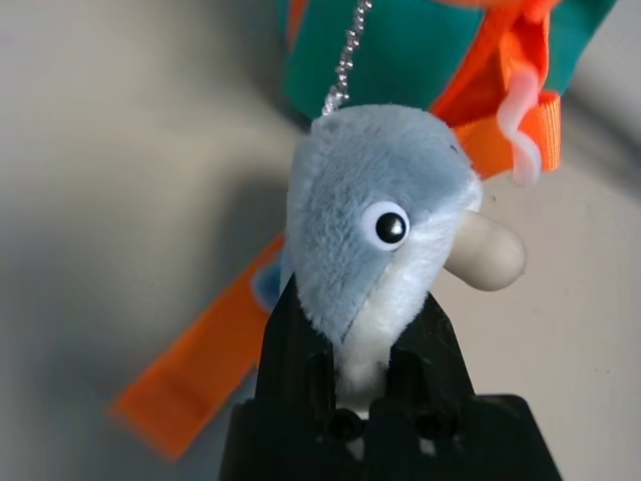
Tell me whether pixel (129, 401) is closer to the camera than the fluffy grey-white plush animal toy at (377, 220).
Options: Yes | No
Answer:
No
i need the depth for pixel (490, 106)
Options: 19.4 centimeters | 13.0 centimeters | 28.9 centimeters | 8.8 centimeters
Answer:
13.0 centimeters
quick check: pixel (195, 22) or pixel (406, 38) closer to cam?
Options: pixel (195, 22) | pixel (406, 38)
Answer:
pixel (406, 38)
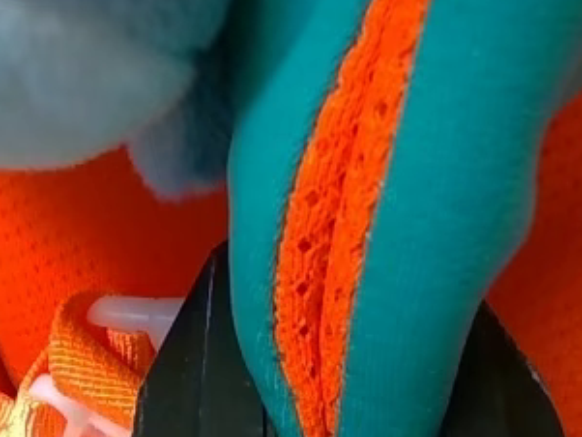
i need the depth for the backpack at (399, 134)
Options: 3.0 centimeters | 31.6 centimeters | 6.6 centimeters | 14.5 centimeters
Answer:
6.6 centimeters
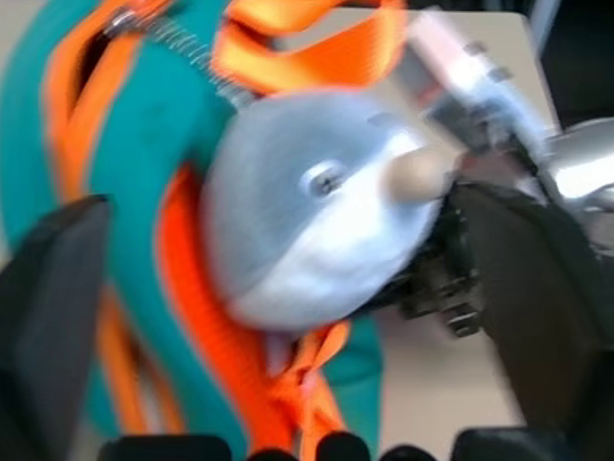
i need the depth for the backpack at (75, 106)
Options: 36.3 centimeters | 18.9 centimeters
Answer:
18.9 centimeters
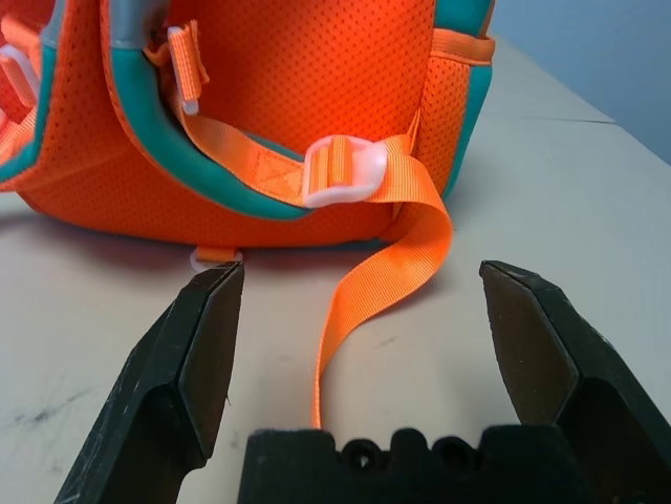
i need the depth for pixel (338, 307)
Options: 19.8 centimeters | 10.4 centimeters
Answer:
19.8 centimeters
